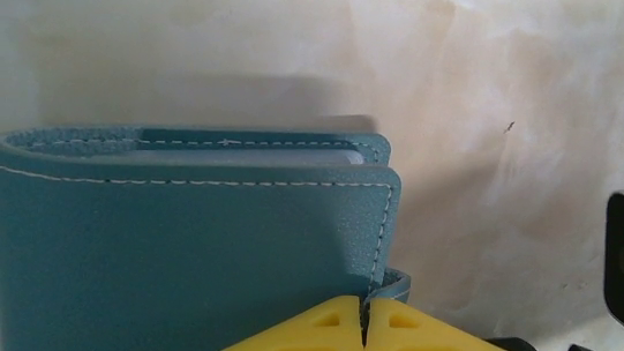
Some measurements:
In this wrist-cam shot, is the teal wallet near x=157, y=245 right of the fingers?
no
